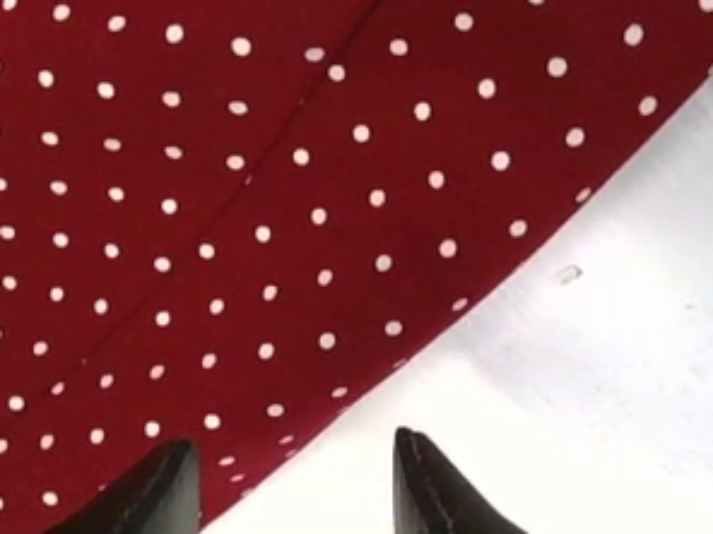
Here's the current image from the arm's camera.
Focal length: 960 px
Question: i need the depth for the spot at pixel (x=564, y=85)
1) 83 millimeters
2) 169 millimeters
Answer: 2)

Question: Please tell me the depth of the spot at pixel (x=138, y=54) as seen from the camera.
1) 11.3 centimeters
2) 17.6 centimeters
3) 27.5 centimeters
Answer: 2)

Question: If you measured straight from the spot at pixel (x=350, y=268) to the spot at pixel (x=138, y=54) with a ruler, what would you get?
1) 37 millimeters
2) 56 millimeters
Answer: 2)

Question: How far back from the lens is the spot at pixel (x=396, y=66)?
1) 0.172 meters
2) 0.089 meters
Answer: 1)

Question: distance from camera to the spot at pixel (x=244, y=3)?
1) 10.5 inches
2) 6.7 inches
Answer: 2)

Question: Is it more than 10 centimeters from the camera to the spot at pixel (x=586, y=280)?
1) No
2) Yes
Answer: 2)

